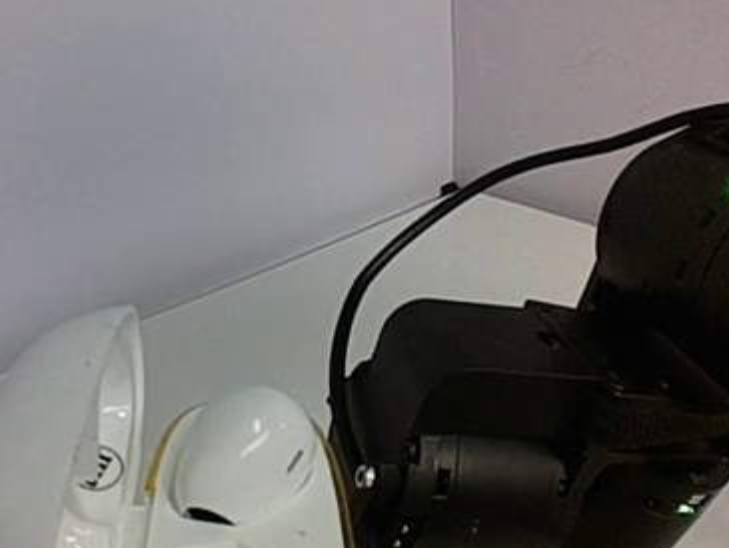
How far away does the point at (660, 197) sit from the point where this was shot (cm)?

18.7cm

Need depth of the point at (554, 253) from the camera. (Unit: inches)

30.2in

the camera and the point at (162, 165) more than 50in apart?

nope

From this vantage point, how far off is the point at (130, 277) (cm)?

66.2cm

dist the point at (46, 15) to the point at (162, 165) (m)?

0.193m

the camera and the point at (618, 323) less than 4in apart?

nope

